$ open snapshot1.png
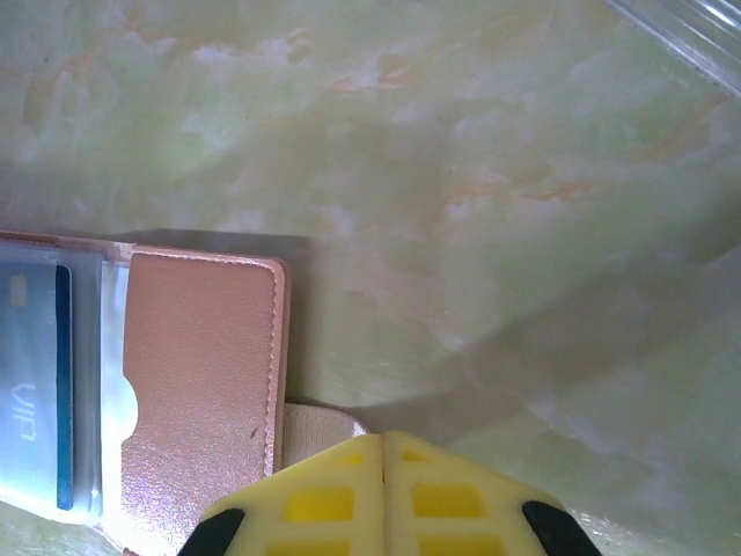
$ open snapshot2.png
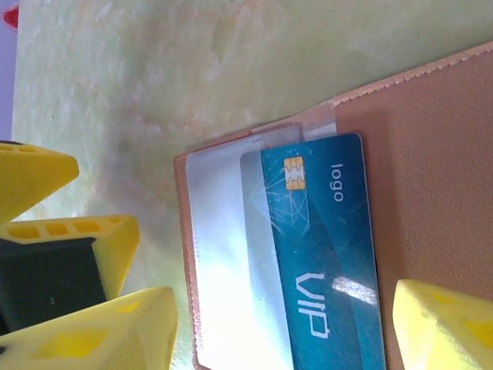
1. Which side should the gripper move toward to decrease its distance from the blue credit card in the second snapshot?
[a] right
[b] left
a
